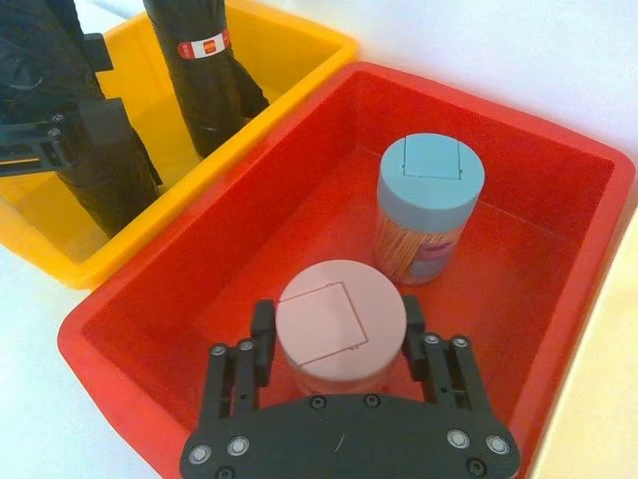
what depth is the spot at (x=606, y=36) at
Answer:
19.5 centimetres from the camera.
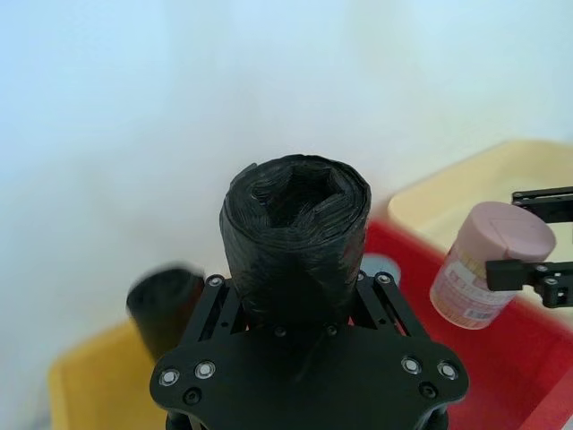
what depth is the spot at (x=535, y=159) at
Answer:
59.8 centimetres from the camera.
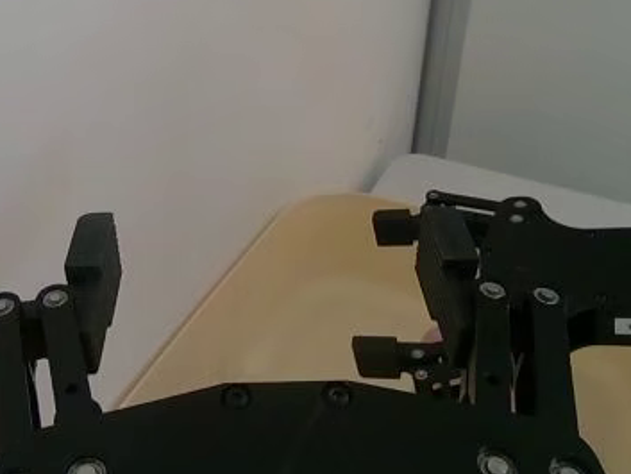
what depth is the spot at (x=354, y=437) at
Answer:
11.1 centimetres from the camera.
